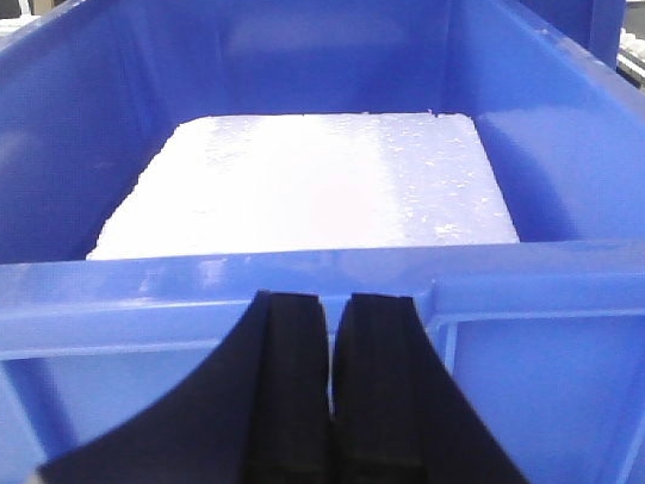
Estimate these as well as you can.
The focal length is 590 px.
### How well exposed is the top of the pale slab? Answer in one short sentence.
It is overexposed, with much of its surface washed out to white.

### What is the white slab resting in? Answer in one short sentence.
It is resting inside a blue plastic bin.

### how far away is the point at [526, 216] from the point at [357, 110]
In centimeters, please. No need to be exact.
Roughly 28 centimetres

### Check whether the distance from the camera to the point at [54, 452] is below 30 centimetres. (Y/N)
Y

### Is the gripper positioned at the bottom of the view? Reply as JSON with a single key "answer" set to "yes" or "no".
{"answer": "yes"}

